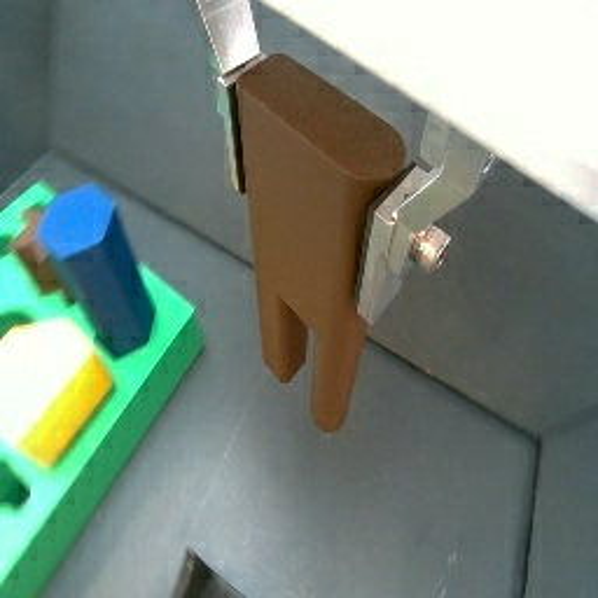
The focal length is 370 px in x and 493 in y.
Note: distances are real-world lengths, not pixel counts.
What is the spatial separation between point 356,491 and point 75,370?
232mm

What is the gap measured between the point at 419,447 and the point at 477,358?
8.3 centimetres

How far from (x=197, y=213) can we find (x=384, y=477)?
0.29 meters

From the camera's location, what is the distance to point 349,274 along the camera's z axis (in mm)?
132

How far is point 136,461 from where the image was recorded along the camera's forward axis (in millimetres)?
320

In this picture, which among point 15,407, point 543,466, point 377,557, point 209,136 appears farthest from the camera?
point 209,136

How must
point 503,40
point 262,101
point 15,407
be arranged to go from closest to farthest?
point 503,40 → point 262,101 → point 15,407

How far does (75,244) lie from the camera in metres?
0.23

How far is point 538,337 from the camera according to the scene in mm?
320

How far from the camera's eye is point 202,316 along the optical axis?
38.7cm

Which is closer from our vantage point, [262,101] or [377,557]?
[262,101]

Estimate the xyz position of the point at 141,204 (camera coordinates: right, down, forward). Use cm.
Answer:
(-18.9, -8.9, 45.5)

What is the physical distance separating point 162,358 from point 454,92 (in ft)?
0.95

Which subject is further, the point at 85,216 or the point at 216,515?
the point at 216,515

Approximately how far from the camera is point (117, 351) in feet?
0.99

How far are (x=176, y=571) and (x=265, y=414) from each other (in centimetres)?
11.8

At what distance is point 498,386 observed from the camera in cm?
33.7

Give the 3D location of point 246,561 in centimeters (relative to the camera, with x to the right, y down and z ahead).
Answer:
(-3.6, 15.8, 28.9)

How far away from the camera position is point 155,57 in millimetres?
413

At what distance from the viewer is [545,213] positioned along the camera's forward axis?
307 millimetres

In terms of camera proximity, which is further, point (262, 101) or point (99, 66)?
point (99, 66)

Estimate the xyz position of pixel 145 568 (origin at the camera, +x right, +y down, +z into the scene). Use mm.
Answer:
(-115, 160, 285)

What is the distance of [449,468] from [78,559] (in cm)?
31.6
